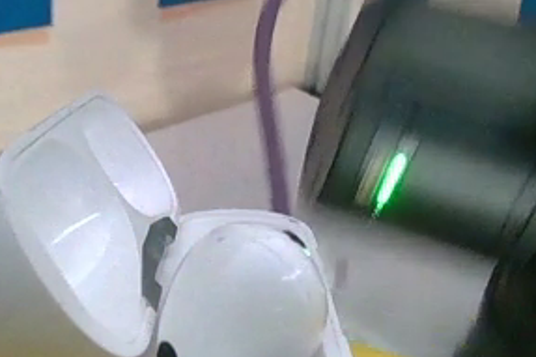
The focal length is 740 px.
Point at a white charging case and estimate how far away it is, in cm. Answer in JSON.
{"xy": [42, 275], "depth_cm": 5.5}
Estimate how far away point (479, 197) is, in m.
0.18
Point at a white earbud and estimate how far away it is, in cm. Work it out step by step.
Position in the image: (245, 305)
Endpoints: (162, 311), (326, 318)
Size in pixels = sqrt((326 - 162)^2 + (318 - 311)^2) = 164 px
Real size ≈ 1.5 cm
Distance from the camera = focal length * real size / size in pixels = 740 * 1.5 / 164 = 6.8 cm
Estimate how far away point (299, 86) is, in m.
0.99
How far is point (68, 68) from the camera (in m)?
0.72
